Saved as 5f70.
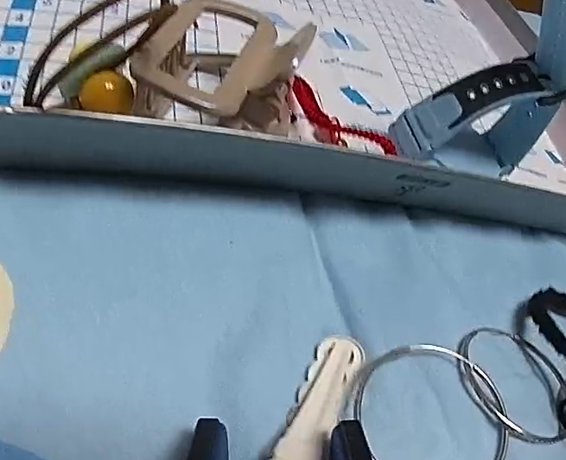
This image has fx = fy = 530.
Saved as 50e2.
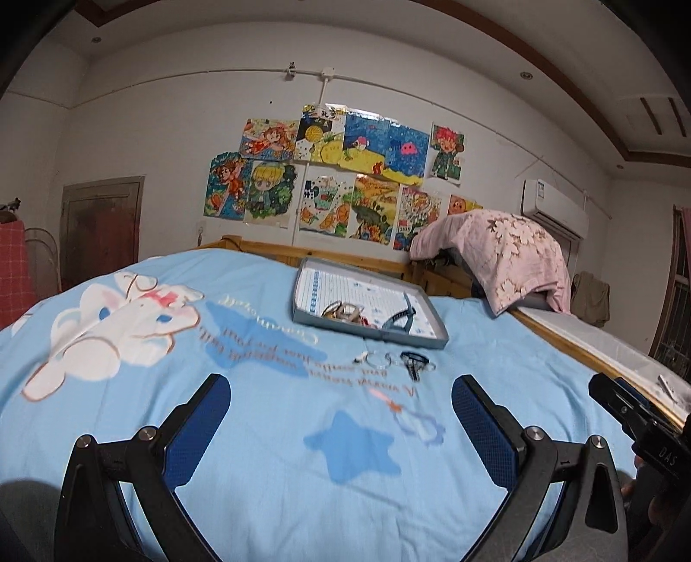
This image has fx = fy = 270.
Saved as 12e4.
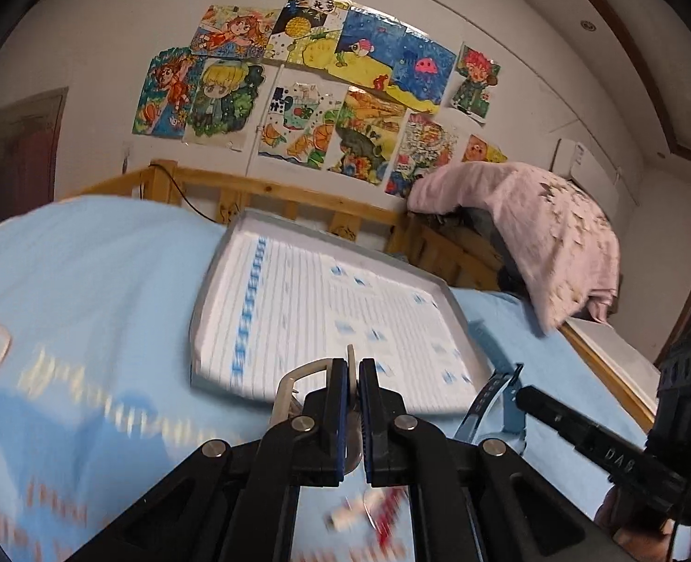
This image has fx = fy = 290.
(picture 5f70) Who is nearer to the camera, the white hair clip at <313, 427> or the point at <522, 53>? The white hair clip at <313, 427>
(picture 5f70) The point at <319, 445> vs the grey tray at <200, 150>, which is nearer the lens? The point at <319, 445>
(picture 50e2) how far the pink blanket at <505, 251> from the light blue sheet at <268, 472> About 89.8 centimeters
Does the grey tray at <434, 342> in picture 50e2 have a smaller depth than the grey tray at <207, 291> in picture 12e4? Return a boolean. False
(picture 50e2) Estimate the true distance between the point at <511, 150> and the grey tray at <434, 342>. About 175.4 centimeters
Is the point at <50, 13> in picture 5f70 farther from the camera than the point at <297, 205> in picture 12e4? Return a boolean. False
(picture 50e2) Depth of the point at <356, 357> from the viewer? About 45.1 centimeters
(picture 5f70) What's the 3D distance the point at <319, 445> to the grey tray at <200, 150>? About 8.8 centimeters
